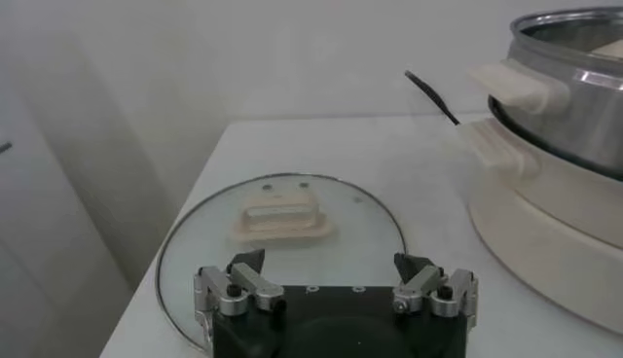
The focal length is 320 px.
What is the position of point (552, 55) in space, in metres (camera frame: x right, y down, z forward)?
(0.186, -0.096, 0.246)

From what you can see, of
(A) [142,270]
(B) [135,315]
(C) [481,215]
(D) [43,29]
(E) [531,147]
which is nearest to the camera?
(E) [531,147]

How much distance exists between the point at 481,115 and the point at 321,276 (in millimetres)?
516

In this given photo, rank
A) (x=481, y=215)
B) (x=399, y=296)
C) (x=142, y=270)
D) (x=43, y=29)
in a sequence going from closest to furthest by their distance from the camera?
(x=399, y=296) → (x=481, y=215) → (x=43, y=29) → (x=142, y=270)

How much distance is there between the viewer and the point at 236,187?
46.7cm

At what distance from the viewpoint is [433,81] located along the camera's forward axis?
62.5 cm

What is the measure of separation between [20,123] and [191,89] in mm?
272

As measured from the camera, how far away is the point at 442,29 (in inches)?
22.45

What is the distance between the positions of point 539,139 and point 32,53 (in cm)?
79.0

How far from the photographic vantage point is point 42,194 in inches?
21.41

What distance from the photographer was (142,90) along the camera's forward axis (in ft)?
2.036

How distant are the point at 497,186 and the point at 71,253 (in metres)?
0.719

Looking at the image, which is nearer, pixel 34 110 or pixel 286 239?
pixel 286 239

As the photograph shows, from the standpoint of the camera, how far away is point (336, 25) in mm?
564

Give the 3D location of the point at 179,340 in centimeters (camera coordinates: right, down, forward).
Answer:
(-12.1, 14.5, 28.7)

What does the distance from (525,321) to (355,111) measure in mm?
465

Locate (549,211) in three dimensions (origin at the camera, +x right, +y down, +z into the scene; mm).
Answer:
(210, 28, 282)

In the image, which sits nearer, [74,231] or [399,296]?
[399,296]

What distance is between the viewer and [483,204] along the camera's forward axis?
373mm

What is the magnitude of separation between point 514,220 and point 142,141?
0.684 m

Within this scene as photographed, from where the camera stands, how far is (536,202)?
0.290 meters

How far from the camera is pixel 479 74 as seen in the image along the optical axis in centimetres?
28.1
